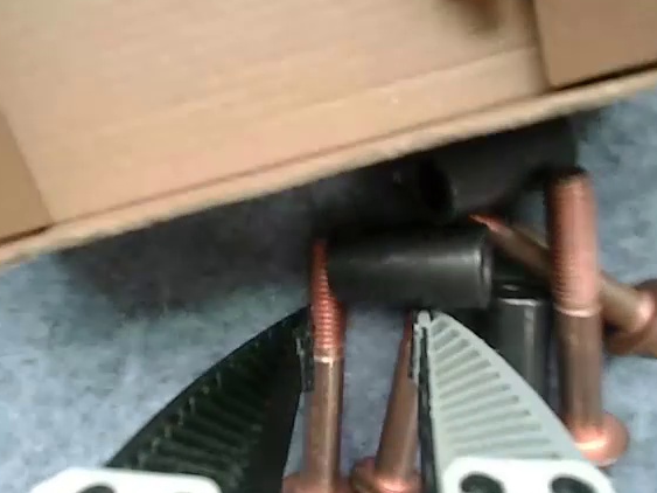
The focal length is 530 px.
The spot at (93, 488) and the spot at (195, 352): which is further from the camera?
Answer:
spot at (195, 352)
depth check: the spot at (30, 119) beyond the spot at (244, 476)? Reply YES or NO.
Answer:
YES
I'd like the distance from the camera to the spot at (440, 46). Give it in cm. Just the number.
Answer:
11.1
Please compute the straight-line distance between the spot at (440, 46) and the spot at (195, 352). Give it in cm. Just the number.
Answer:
9.1
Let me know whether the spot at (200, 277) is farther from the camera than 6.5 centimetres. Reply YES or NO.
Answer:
YES
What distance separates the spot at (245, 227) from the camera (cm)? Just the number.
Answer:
12.4
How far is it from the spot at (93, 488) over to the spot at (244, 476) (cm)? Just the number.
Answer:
2.2
